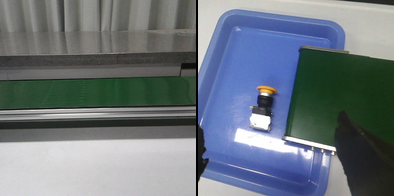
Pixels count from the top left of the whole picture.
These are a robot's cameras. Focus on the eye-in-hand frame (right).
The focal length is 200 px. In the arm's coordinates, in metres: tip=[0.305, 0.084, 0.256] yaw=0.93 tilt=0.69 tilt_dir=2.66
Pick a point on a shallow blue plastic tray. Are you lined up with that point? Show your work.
Shallow blue plastic tray: at (224, 61)
Going straight down, the gripper lands at: (281, 154)
Gap right in the image: about -0.119 m
Gap up in the image: about 0.181 m
Image right, in the arm's axes = (cos(yaw), sin(yaw)) = (cos(0.93), sin(0.93)) = (0.598, 0.802)
Image up, in the arm's axes = (-sin(yaw), cos(yaw)) = (-0.802, 0.598)
Move = gap right * image right + gap up * image up = -0.119 * (0.598, 0.802) + 0.181 * (-0.802, 0.598) = (-0.216, 0.013) m
Goal = tip + move = (0.305, 0.084) + (-0.216, 0.013) = (0.089, 0.097) m
Distance to move = sqrt((-0.216)^2 + 0.013^2) = 0.216 m
Lined up (within 0.02 m)? 0.216 >= 0.02, so no
